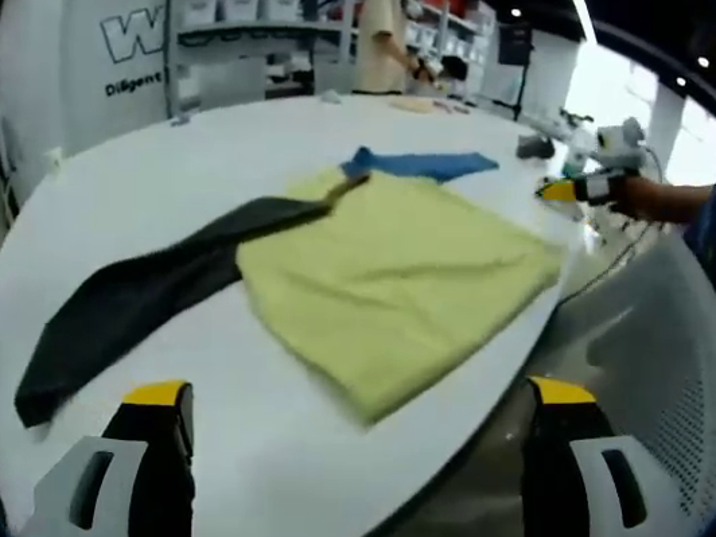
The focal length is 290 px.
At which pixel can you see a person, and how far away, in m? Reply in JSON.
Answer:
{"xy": [385, 30], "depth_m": 1.070}

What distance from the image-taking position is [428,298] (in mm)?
266

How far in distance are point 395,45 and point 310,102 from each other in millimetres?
608

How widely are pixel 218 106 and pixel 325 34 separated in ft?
5.520

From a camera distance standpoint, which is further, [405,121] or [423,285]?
[405,121]

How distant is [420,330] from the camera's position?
0.776 ft

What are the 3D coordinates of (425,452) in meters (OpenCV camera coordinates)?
(0.046, 0.124, 0.160)

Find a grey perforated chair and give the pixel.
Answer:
[673, 380]

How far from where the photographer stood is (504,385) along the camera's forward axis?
7.95 inches

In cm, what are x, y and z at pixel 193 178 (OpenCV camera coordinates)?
(-28.7, -15.4, 42.1)

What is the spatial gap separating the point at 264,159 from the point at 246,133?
211 millimetres

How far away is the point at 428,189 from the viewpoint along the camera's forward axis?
0.444 meters

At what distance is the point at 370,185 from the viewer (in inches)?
17.05

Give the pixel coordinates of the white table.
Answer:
(108, 164)

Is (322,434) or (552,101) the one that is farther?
(552,101)

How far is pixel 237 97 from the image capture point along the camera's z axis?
5.160ft

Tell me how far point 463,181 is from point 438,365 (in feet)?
1.362

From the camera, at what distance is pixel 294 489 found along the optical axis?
13.5cm

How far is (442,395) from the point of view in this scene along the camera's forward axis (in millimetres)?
196

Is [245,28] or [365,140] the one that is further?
[245,28]
